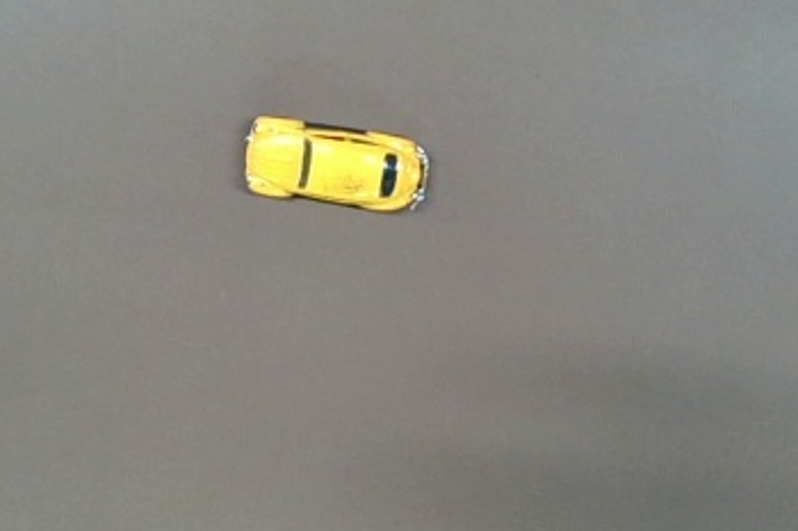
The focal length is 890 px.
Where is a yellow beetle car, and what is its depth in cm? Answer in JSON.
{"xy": [365, 169], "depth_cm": 51.4}
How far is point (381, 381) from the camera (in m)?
0.578
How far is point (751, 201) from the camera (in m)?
0.546
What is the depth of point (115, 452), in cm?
59.4
